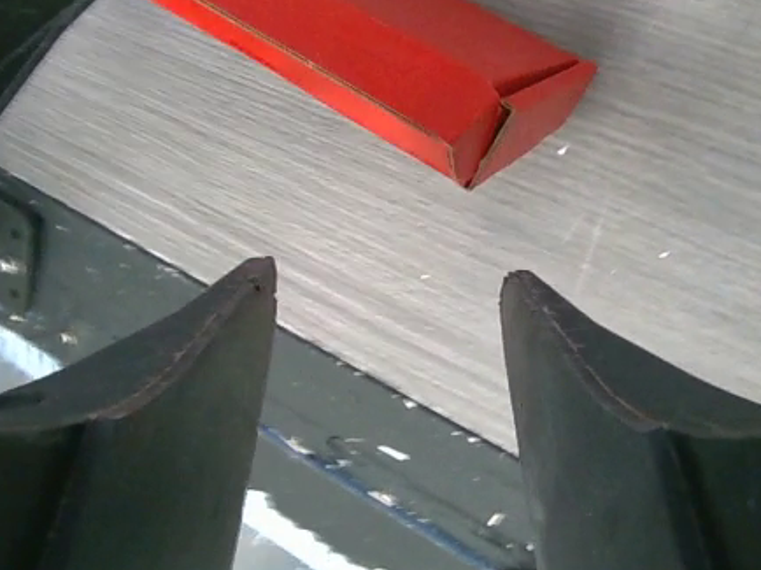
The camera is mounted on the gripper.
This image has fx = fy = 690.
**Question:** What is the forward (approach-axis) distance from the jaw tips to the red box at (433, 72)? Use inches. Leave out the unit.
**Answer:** 1.6

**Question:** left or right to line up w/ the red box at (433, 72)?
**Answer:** right

